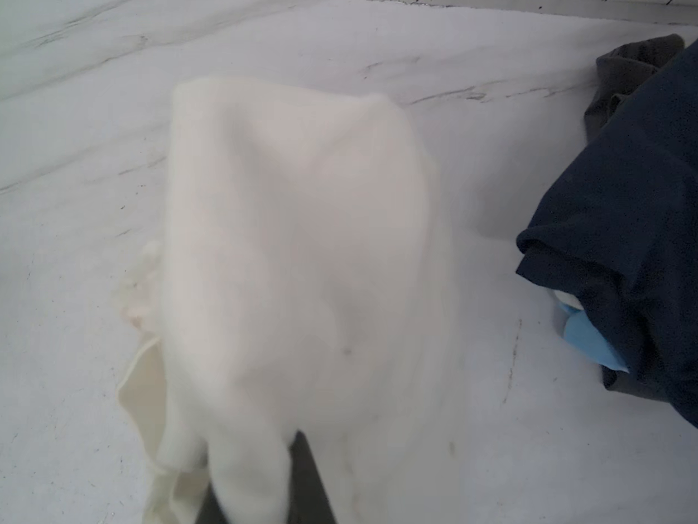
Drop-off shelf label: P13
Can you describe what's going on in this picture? A cream-white cloth is in front of the camera, with dark gripper tips at its lower edge. It is over a pale marble-look surface, and a pile of dark fabric with a bit of light blue sits on the right.
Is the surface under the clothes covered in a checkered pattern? No, it has a marble-like pattern.
How much further from the camera does the spot at <341, 6> appear to be than the spot at <605, 496>? (Unit: centimetres) Digits only. 6.9
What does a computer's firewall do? It monitors network traffic and blocks connections that aren't allowed.
Camera-to-dark grey cloth seen at <627, 68> range? (Unit: centimetres) Digits only. 35.8
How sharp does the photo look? It is rather soft, with the fabric in the middle looking blurry.
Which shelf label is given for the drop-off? The drop-off shelf label is P13.
